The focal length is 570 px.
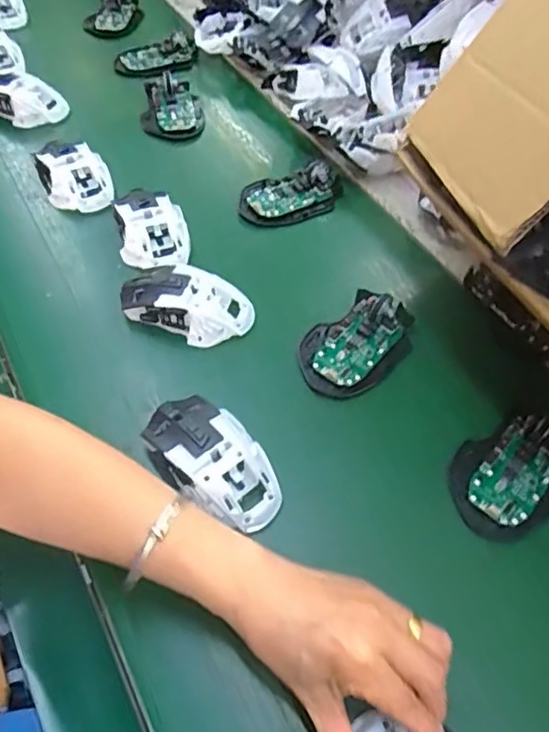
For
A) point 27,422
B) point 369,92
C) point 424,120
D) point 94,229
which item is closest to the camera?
point 27,422

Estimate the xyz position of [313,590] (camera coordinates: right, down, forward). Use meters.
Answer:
(0.022, 0.128, 0.327)

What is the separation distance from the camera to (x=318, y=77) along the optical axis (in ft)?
2.197

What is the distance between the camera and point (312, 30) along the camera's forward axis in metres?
0.703

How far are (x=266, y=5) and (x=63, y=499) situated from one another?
70.7 cm

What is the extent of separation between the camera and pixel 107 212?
1.925 ft

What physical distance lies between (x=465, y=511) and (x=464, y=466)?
34 millimetres

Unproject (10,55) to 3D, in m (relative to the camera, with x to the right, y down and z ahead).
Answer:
(-0.337, -0.398, 0.734)

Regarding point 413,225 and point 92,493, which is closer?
point 92,493

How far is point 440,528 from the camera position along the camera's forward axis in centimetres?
59.7

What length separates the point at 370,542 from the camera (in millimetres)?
609

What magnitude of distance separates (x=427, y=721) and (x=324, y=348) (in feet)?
0.906

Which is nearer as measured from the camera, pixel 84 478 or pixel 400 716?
pixel 400 716

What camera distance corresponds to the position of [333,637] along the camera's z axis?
0.973 feet

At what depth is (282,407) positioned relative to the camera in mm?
537

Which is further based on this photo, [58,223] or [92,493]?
[58,223]

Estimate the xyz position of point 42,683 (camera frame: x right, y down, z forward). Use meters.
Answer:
(-0.141, 0.193, 0.349)

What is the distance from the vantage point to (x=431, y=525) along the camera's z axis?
0.598 m

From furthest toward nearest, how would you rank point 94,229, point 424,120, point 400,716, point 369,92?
point 369,92
point 94,229
point 424,120
point 400,716

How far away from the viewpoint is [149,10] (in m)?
0.848

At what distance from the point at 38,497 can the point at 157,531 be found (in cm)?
7.5

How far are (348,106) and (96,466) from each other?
1.746ft

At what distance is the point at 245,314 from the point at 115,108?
372mm
